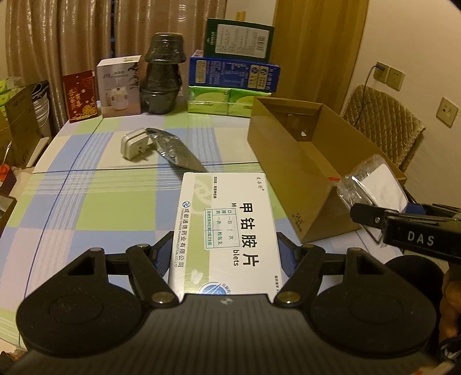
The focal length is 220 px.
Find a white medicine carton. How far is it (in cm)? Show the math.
Position in the image: (228, 231)
Edge pixels: (174, 236), (276, 237)
Apparent span = √((276 - 174)² + (237 - 236)²) = 102 px
Real span ≈ 6.6 cm
Depth = focal length · real span / apparent span = 220 · 6.6 / 102 = 14.2 cm
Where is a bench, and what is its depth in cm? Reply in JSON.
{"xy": [86, 202], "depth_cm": 33.8}
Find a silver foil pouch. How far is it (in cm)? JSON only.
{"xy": [176, 150], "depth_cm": 39.4}
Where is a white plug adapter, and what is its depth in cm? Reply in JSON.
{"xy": [134, 143], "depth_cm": 41.8}
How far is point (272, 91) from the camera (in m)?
0.623
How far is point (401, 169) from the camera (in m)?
0.669
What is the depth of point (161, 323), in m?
0.048
